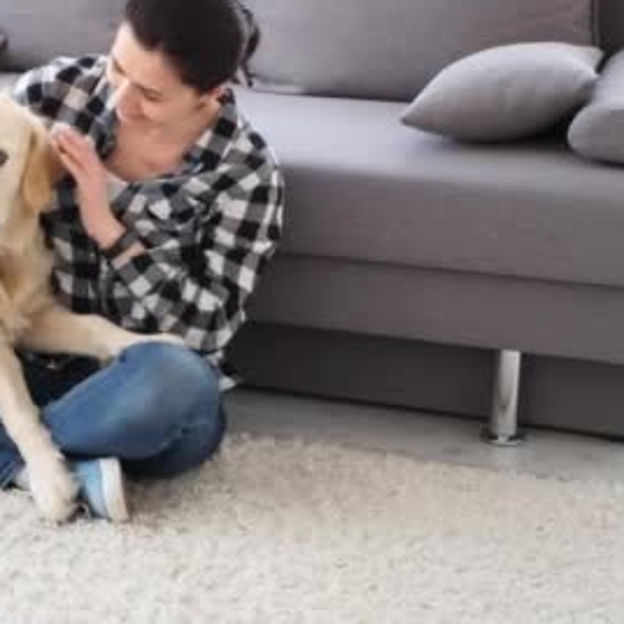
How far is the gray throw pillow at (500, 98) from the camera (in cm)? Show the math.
Endpoints: (405, 108), (595, 84)
True size: about 32.7 cm
Size in the image = sqrt((595 - 405)^2 + (108 - 84)^2) = 192 px
Focal length: about 1610 px
Depth = focal length * true size / size in the image = 1610 * 32.7 / 192 = 274.2 cm
